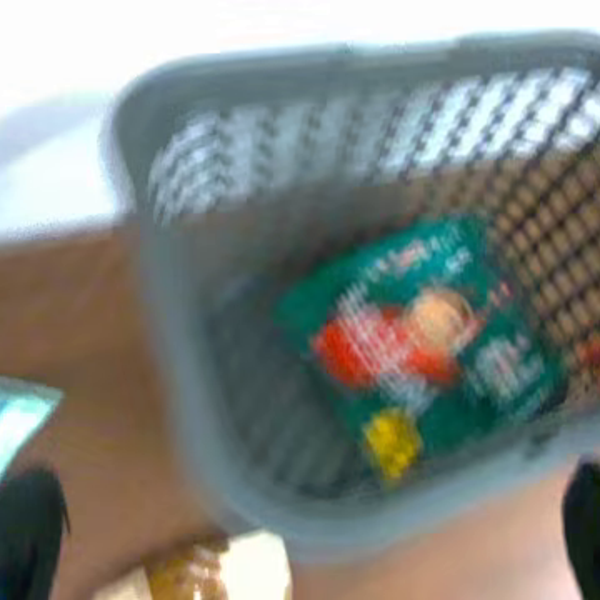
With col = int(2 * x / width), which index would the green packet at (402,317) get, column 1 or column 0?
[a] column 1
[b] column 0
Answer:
a
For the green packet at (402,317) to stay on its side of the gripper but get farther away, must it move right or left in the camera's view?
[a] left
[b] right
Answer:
b
